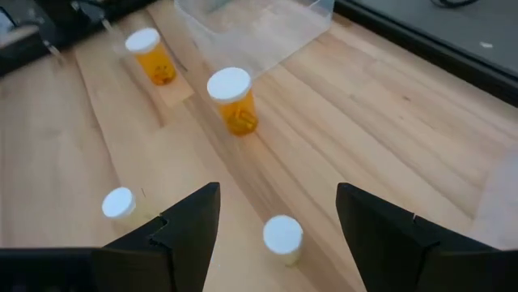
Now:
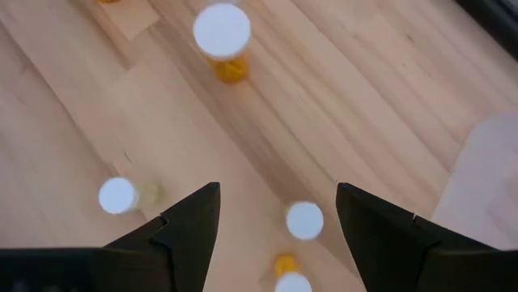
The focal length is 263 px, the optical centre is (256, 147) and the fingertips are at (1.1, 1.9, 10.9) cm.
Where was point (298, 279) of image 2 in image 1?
out of view
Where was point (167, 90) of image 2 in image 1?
[188, 141]
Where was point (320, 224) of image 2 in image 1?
[298, 240]
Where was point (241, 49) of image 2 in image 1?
[242, 93]
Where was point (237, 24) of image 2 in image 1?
[240, 77]
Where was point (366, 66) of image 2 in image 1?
[363, 120]
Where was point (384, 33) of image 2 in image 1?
[380, 95]
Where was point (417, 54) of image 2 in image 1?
[414, 109]
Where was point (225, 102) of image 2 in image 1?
[234, 150]
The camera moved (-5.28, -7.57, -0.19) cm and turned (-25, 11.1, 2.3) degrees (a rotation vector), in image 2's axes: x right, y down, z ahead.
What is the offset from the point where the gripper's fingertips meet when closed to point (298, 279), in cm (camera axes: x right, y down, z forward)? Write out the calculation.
Same point in image 1: out of view, so can't triangulate
Estimated depth ≈ 18.6 cm
Right of the camera = (x - centre x) × depth / focal length = (298 - 256) × 18.6 / 263 = 3.0 cm
Down from the camera = (y - centre y) × depth / focal length = (279 - 147) × 18.6 / 263 = 9.3 cm
Offset = (right, down, depth) - fingertips = (3.0, 9.3, 18.6) - (1.1, 1.9, 10.9) = (1.9, 7.4, 7.7) cm
Between the fingers? no
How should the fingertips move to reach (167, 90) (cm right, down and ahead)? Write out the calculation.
Same point in image 1: (188, 141)
Lens distortion: small
Corrected for the turn = (188, 141) rotated by (25, -11.1, -2.3) degrees = (114, 16)
Disparity in y = 16 - 90 = -74 px
Pixels from centre = 16 - 147 = -131 px
Depth = (focal length × move down - pixels from centre × move ahead) / disparity = (263 × (-7.57) - (-131) × (-0.19)) / (-74) = (-1990.91 - 24.89) / (-74) = -2015.8 / (-74) = 27.2 cm
Right of the camera = (x - centre x) × depth / focal length = (167 - 256) × 27.2 / 263 = -9.2 cm
Down from the camera = (y - centre y) × depth / focal length = (90 - 147) × 27.2 / 263 = -5.9 cm
Offset = (right, down, depth) - fingertips = (-9.2, -5.9, 27.2) - (1.1, 1.9, 10.9) = (-10.3, -7.8, 16.3) cm
Between the fingers? no
